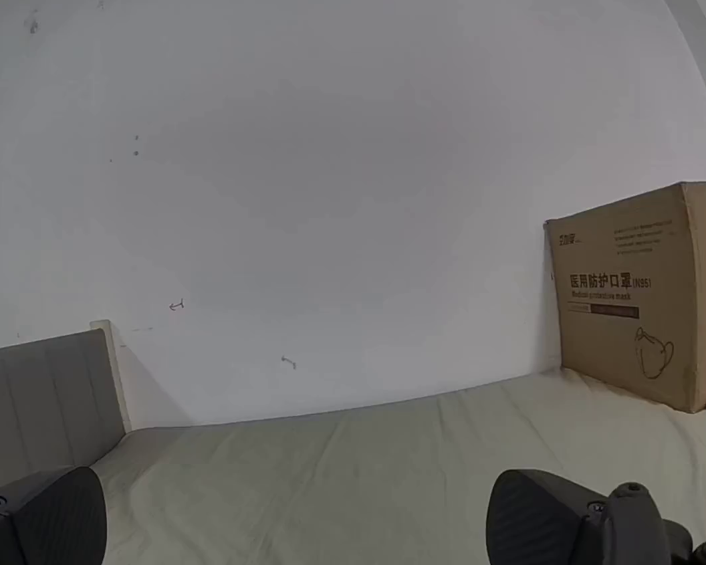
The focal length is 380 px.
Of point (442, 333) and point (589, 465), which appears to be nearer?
point (589, 465)

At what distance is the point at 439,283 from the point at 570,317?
0.470 m

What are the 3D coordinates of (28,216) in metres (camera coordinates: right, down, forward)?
(-1.216, -0.269, 1.068)

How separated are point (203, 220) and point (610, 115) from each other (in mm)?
1611

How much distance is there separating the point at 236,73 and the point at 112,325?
3.186ft

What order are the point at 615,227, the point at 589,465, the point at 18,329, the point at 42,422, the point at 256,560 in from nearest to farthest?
1. the point at 256,560
2. the point at 589,465
3. the point at 42,422
4. the point at 615,227
5. the point at 18,329

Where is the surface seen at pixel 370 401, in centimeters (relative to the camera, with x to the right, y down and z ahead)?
(5.9, 37.4, 116.2)

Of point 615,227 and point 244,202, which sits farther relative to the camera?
point 244,202

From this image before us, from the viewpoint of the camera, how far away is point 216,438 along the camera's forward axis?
0.960m

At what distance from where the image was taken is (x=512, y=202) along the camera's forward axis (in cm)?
121.1

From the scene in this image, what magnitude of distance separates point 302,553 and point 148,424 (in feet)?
2.971

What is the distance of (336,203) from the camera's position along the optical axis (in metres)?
1.166

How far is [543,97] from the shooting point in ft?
4.014

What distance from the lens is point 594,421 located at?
72.1 cm

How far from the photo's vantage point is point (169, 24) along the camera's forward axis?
1.126 meters

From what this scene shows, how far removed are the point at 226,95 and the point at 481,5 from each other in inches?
41.76

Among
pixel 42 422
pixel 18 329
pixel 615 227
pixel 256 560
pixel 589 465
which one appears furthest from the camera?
pixel 18 329

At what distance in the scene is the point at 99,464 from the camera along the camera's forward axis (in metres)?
0.778

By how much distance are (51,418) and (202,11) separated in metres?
1.473

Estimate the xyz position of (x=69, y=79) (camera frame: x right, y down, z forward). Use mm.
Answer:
(-1095, -842, 1088)

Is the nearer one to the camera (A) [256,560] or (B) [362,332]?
(A) [256,560]

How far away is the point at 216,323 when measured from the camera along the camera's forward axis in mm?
1131

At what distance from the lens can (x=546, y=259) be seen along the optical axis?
1220 millimetres
